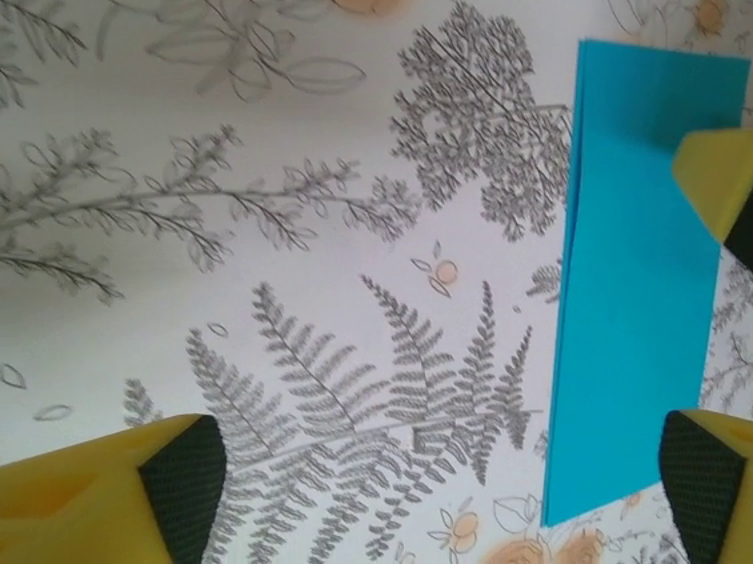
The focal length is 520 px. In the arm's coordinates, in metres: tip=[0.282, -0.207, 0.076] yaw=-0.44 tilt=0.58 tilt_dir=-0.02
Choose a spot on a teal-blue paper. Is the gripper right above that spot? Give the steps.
Teal-blue paper: pixel (641, 258)
Where the gripper would land: (324, 325)
Offset right in the image ≈ 0.132 m
Offset up in the image ≈ 0.001 m
Image right, in the arm's axes = (cos(yaw), sin(yaw)) = (cos(-0.44), sin(-0.44)) = (0.905, -0.426)
Image up, in the arm's axes = (-sin(yaw), cos(yaw)) = (0.426, 0.905)
Move = offset right · image right + offset up · image up = 0.132 · (0.905, -0.426) + 0.001 · (0.426, 0.905) = (0.120, -0.055) m
New position = tip + move = (0.282, -0.207) + (0.120, -0.055) = (0.402, -0.262) m
Distance to move = √(0.120² + (-0.055)²) = 0.132 m
Lined up (within 0.02 m)? 0.132 ≥ 0.02, so no
